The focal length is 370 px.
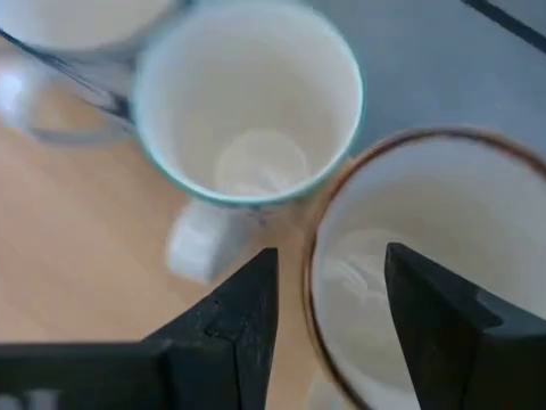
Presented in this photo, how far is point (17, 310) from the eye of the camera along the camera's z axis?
0.215 metres

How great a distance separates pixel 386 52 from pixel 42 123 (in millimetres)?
302

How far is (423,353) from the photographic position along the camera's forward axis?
7.9cm

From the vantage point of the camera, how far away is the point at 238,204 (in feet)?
0.390

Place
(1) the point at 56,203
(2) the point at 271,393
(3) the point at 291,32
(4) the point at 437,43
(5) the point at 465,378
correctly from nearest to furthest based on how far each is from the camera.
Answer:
(5) the point at 465,378 → (3) the point at 291,32 → (2) the point at 271,393 → (1) the point at 56,203 → (4) the point at 437,43

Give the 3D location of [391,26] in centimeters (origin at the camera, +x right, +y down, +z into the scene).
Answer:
(12.1, -18.1, 36.5)

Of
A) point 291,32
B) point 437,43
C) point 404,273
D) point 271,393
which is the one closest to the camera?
point 404,273

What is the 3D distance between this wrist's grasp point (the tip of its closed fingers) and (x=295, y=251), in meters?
0.104

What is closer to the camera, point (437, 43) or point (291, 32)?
point (291, 32)

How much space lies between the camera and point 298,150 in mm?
221

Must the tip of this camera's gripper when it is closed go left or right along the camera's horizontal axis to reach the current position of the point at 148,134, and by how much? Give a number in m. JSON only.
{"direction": "left", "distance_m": 0.059}

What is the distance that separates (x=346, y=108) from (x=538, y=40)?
1.184 ft

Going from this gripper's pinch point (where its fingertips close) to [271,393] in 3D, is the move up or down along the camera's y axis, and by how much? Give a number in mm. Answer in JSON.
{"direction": "down", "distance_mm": 82}

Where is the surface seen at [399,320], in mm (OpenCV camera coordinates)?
(32, 29, 91)

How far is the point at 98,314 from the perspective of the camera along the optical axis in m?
0.211

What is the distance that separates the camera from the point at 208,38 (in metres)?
0.135

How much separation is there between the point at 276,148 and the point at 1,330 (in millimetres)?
187

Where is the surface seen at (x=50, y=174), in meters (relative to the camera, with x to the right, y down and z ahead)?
(-0.137, -0.019, 0.233)

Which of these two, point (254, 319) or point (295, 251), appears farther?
point (295, 251)

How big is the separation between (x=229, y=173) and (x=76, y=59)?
0.102m

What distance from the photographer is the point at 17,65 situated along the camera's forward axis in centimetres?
14.1

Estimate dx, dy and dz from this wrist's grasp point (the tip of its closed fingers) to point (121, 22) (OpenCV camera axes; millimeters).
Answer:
(-72, -84, 27)

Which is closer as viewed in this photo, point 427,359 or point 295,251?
point 427,359

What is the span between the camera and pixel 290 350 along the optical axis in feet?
0.655

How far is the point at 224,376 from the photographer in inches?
2.00

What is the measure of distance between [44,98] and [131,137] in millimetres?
65

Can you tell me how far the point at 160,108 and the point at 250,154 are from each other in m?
0.095
